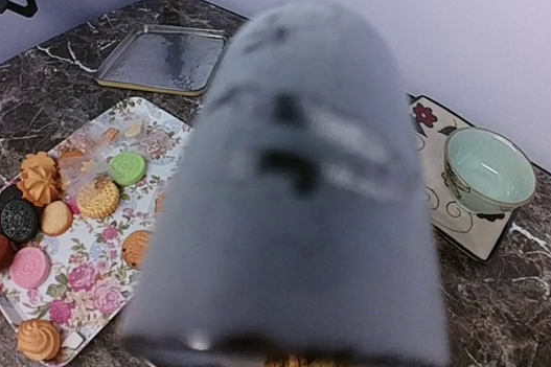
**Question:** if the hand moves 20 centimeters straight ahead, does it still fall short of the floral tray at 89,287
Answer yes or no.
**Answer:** no

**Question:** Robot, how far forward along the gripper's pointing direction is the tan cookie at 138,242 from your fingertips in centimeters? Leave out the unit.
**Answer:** 16.8

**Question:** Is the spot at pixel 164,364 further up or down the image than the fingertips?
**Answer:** down

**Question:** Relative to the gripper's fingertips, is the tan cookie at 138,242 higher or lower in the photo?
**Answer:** higher

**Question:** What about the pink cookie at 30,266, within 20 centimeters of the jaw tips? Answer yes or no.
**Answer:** no

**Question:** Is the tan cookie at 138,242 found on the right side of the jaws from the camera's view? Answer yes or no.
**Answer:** no

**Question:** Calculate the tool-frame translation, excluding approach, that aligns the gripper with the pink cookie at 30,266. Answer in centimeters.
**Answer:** 26.3 left, then 13.6 down

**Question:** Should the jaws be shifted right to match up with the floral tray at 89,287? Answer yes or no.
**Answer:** no

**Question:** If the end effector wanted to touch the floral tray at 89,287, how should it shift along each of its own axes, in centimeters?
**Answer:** 19.8 left, then 15.3 down, then 11.6 forward

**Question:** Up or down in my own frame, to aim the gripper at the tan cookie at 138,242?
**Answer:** down

